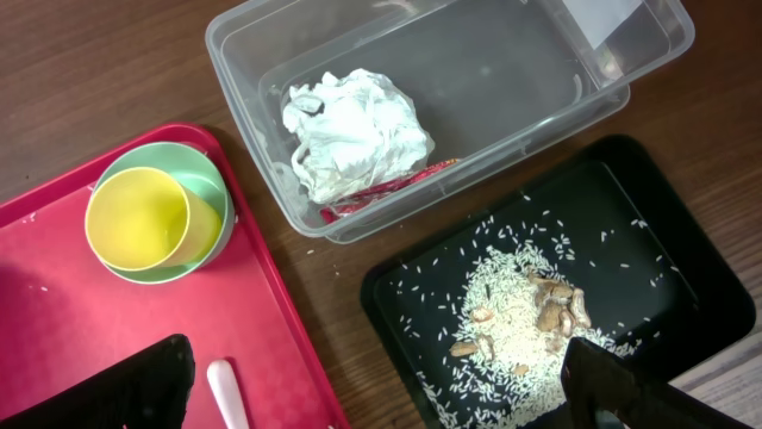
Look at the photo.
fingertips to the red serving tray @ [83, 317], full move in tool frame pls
You'd move 27.0 cm to the left, 16.1 cm down and 20.5 cm forward.

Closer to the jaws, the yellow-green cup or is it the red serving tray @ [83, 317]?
The closer one is the yellow-green cup.

